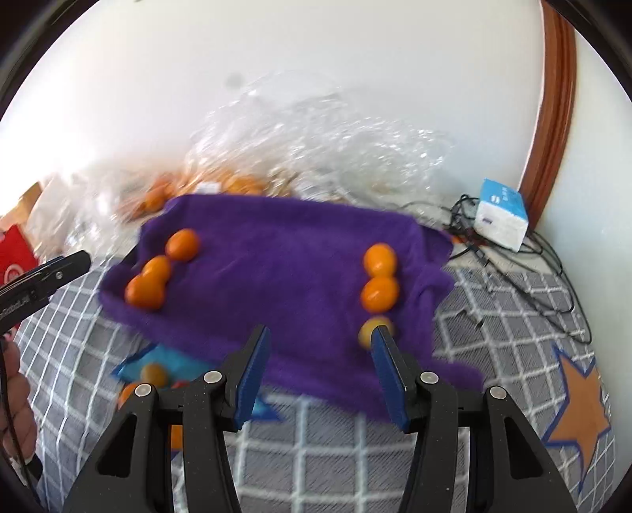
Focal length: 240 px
Question: From this vantage point, how far off is the box seen at (502, 215)?
[1] 11.1 inches [2] 17.6 inches [3] 27.9 inches
Answer: 1

Question: What's the additional depth of the spot at pixel (335, 173) compared with the towel seen at (284, 284)?
[1] 15.1 inches [2] 7.1 inches [3] 3.3 inches [4] 1.6 inches
Answer: 3

Question: If you stretched a string from the towel seen at (284, 284) straight to the box seen at (502, 215), how long would it be?
[1] 6.1 inches [2] 12.6 inches [3] 2.9 inches [4] 1.4 inches
Answer: 2

Question: Give me the depth of the spot at pixel (292, 393).
[1] 3.6 inches [2] 6.6 inches
Answer: 2

Question: What's the distance to the spot at pixel (412, 135) from the camera position?
[1] 10.8 inches [2] 2.4 inches [3] 23.0 inches [4] 5.1 inches
Answer: 1

Question: Does the spot at pixel (429, 253) lie farther from the camera than the spot at pixel (153, 331)?
[1] No [2] Yes
Answer: 2

